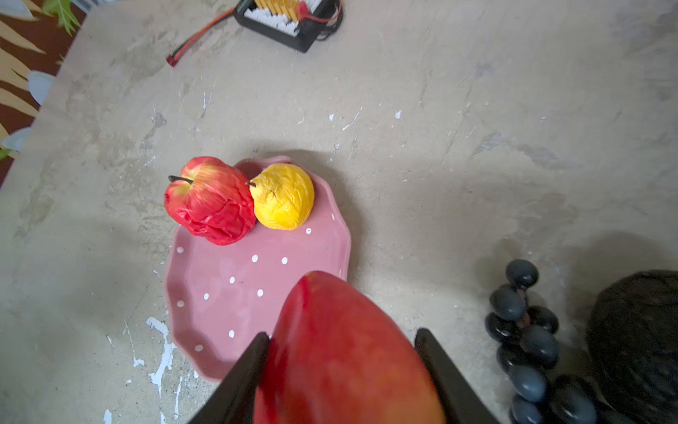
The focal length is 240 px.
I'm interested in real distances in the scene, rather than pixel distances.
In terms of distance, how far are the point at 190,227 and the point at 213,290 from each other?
78 millimetres

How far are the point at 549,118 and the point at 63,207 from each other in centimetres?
62.7

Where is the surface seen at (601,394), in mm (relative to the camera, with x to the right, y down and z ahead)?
(165, 106, 148)

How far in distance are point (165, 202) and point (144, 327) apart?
6.35 inches

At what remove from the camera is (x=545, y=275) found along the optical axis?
17.4 centimetres

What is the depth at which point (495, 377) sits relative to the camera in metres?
0.168

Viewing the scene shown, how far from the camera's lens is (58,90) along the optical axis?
463 millimetres

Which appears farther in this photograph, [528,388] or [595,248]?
[595,248]

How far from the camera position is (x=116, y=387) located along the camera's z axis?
259 millimetres

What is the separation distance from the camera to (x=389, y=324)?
7.7cm

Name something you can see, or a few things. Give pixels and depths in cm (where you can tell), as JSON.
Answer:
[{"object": "dark avocado", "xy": [635, 330]}, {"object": "smooth red strawberry", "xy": [341, 360], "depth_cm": 6.4}]

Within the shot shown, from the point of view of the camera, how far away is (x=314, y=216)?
0.739ft

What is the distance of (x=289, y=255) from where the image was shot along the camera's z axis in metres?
0.224

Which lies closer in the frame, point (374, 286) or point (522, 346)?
point (522, 346)

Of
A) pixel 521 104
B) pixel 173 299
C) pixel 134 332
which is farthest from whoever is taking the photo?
pixel 134 332

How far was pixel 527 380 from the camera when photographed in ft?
0.439

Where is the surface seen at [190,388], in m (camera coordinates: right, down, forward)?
(-0.145, 0.162, 0.234)

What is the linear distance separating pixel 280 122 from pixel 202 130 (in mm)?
119
